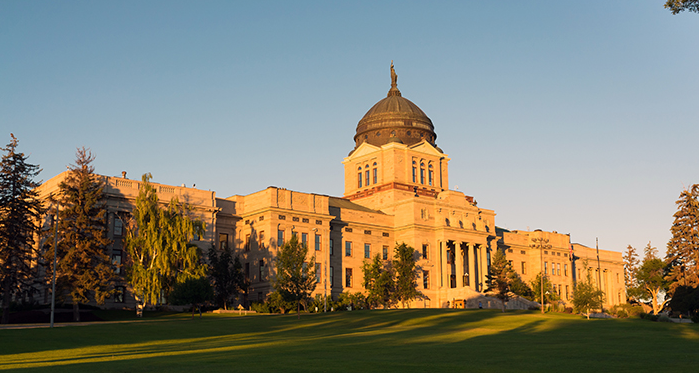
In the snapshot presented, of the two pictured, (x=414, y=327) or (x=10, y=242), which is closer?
(x=414, y=327)

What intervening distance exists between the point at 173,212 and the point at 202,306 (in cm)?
1055

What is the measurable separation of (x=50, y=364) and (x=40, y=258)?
50.0m

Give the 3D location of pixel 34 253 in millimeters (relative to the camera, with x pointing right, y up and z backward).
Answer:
(-30344, -6425, -72203)

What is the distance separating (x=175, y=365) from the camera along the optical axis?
838 inches

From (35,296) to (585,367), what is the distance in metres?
61.6

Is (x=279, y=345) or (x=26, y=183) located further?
(x=26, y=183)

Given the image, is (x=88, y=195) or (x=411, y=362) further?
(x=88, y=195)

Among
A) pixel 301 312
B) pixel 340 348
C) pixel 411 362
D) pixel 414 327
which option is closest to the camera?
pixel 411 362

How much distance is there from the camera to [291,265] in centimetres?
6413

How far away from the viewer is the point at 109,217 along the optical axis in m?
72.9

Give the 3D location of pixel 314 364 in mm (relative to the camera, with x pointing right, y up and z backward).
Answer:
(-988, -5044, -21171)

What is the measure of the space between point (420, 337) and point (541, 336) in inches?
241

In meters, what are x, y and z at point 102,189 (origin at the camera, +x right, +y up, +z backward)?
(-22.20, -0.25, -66.99)

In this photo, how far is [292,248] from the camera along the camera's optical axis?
2578 inches

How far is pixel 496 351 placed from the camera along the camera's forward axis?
26.3 metres

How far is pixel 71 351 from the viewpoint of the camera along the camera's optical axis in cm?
2966

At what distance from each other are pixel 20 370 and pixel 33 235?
5649cm

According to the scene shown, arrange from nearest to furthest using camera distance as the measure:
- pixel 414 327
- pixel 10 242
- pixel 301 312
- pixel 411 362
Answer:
pixel 411 362, pixel 414 327, pixel 10 242, pixel 301 312

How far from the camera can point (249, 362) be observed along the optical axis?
2214 cm

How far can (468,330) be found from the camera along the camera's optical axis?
4367 centimetres

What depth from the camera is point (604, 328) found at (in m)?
45.2

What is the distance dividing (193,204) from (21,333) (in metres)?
39.6
